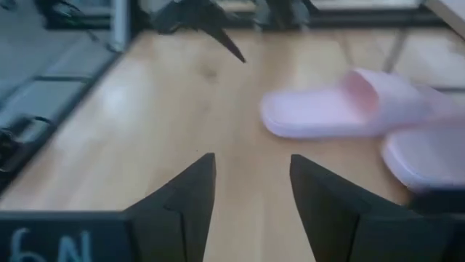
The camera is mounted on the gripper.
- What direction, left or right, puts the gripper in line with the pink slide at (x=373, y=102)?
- Right.
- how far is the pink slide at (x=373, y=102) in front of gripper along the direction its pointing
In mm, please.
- About 203mm.
